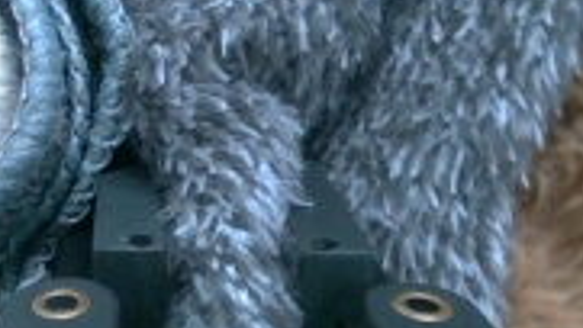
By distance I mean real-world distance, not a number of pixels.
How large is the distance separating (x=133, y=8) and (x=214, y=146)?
3.4 cm

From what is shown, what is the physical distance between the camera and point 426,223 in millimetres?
126

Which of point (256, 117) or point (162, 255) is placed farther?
point (256, 117)

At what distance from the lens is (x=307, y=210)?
0.340 ft

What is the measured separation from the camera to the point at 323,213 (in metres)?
0.102

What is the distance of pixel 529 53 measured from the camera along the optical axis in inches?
5.63

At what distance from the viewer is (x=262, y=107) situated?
118 millimetres

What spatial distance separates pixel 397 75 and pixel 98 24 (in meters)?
0.061

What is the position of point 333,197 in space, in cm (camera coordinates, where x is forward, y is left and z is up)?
(11.0, -0.6, -0.5)

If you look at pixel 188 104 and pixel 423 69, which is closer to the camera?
pixel 188 104

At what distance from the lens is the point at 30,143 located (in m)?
0.111

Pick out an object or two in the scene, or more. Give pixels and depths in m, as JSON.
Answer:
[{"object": "stitched hem", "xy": [30, 149], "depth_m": 0.111}]

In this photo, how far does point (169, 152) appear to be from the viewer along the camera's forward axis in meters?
0.106

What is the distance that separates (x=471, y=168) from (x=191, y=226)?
5.9cm

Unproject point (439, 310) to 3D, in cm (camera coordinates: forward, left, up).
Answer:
(8.4, -1.7, -1.7)

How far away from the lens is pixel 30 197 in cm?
11.3

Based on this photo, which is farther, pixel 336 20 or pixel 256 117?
pixel 336 20
